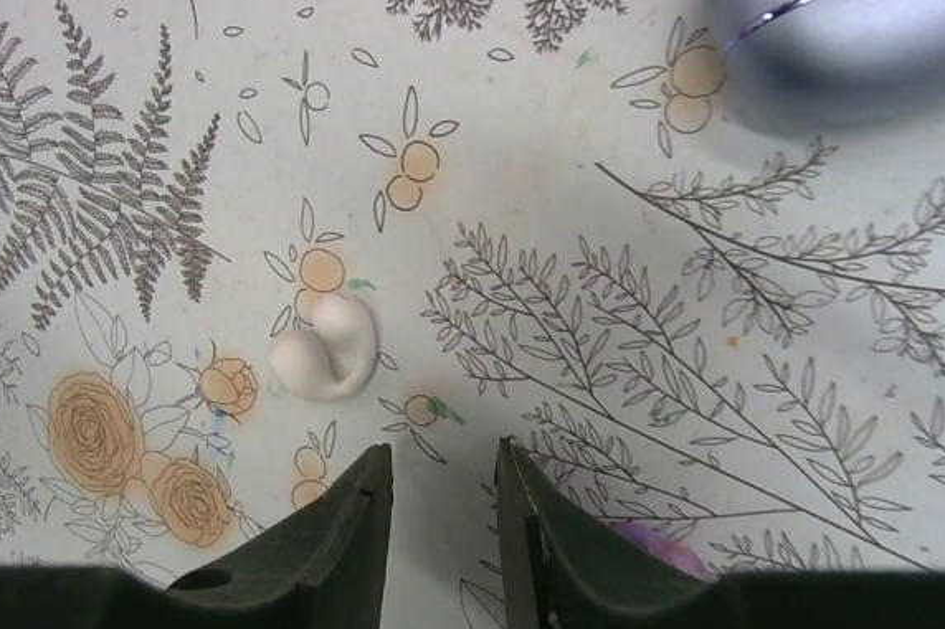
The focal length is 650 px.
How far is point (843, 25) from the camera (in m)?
0.097
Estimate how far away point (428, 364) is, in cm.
15.7
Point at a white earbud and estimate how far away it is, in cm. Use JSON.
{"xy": [344, 329], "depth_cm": 16.2}
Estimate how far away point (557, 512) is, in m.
0.102
